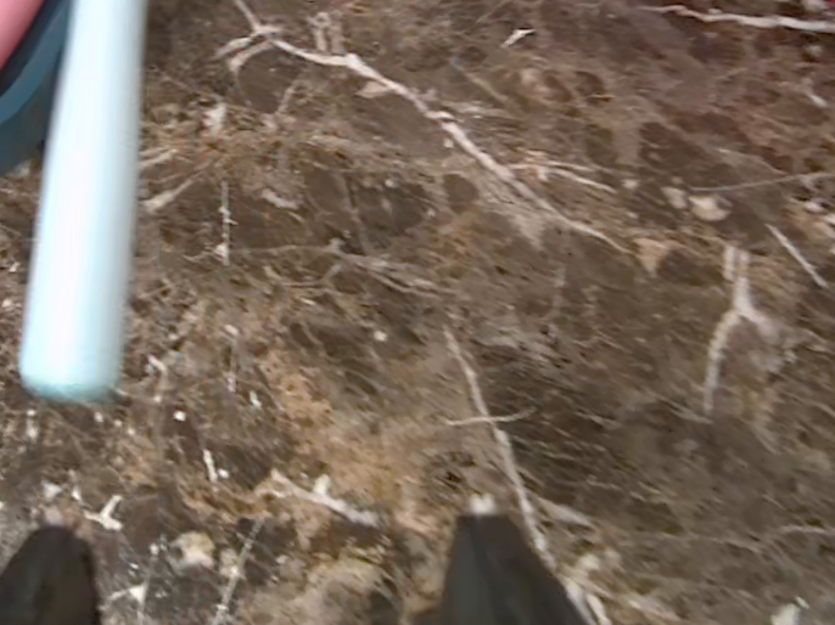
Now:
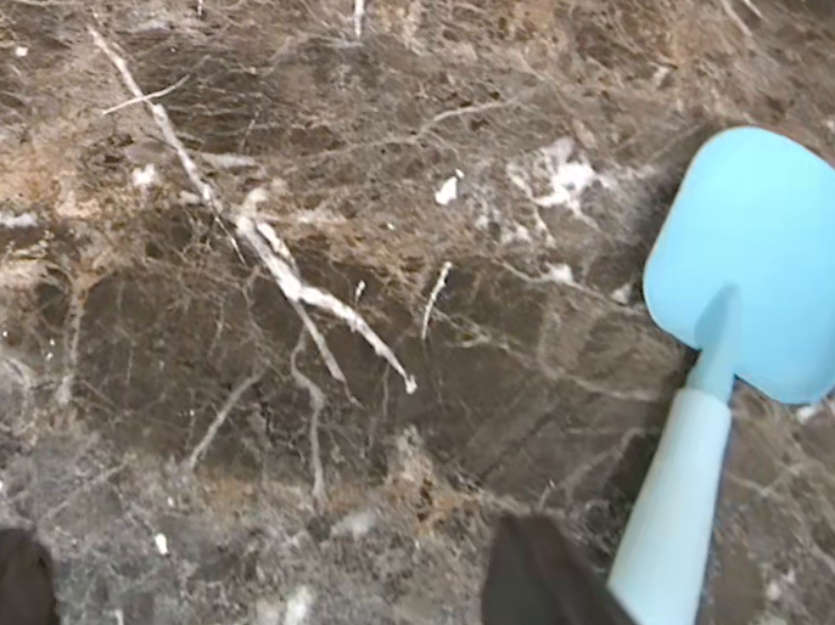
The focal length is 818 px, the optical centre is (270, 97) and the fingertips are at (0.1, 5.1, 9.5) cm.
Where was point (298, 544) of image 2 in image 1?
out of view
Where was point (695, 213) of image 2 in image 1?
out of view
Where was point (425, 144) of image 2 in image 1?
[767, 556]
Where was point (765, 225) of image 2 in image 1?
out of view
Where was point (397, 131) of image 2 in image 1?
[739, 533]
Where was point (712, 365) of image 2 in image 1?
out of view
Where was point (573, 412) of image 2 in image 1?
out of view
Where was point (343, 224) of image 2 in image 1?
[674, 622]
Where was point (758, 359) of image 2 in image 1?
out of view
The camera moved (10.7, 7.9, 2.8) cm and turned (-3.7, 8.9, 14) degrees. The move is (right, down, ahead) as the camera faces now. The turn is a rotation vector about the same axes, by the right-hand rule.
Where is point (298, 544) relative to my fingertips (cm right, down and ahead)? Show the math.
In image 1: out of view, so can't triangulate
Depth ≈ 25.8 cm
Right of the camera ≈ 0.9 cm
Down from the camera ≈ 13.2 cm
Offset = (right, down, depth) − fingertips = (0.9, 13.2, 25.8) − (0.1, 5.1, 9.5) = (0.8, 8.1, 16.3) cm
Is that point where the fingertips would close? no
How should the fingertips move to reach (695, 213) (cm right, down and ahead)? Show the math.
In image 1: out of view, so can't triangulate
Depth ≈ 29.1 cm
Right of the camera ≈ 15.1 cm
Down from the camera ≈ 3.9 cm
Offset = (right, down, depth) − fingertips = (15.1, 3.9, 29.1) − (0.1, 5.1, 9.5) = (15.0, -1.2, 19.6) cm
Is that point where the fingertips would close? no
